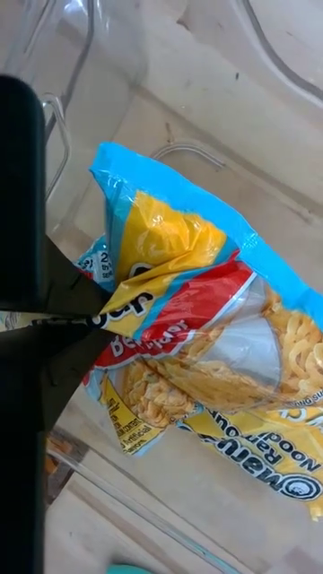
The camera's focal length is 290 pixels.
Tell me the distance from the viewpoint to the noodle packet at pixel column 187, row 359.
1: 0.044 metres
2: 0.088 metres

2: 0.088 metres

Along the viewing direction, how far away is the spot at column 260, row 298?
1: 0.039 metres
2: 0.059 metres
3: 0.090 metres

3: 0.090 metres

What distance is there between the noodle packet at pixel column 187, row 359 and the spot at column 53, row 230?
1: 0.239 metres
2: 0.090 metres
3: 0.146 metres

3: 0.146 metres

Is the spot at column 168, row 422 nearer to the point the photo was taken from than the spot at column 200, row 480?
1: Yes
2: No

1: Yes

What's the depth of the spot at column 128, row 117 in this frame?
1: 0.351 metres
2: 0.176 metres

2: 0.176 metres

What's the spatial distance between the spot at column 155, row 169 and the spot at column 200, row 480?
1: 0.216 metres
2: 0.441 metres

1: 0.216 metres

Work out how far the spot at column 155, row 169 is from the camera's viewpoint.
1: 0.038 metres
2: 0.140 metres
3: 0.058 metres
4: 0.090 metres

4: 0.090 metres

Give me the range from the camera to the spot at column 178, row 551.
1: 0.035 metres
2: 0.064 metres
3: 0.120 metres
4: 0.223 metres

4: 0.223 metres

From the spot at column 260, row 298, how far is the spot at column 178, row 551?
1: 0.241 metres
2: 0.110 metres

1: 0.241 metres

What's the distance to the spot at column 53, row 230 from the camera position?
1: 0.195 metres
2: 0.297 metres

1: 0.195 metres

